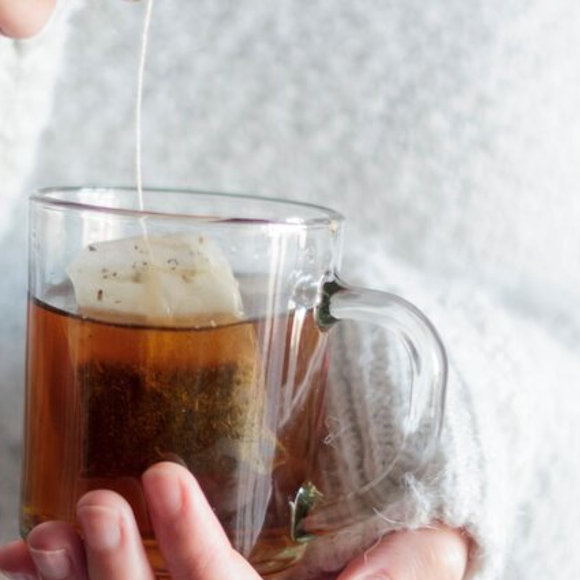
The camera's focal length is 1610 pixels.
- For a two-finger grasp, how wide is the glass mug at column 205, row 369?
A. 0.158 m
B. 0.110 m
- B
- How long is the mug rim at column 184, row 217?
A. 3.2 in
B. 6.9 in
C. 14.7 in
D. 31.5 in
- A
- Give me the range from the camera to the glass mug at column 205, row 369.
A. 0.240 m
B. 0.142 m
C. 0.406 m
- C
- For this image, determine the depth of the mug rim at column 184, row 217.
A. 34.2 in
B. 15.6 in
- B
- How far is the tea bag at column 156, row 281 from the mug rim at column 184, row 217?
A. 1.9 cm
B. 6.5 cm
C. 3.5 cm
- A
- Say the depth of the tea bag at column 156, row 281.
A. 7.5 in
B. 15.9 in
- B
